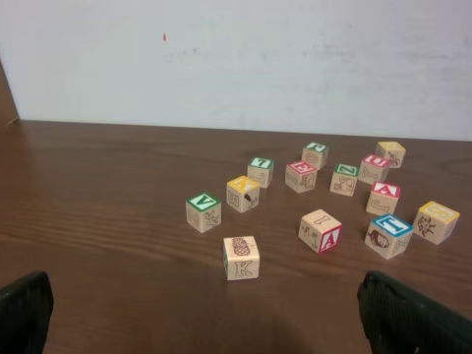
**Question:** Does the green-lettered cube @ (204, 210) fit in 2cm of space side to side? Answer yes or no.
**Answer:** no

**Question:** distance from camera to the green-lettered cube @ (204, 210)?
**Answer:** 14in

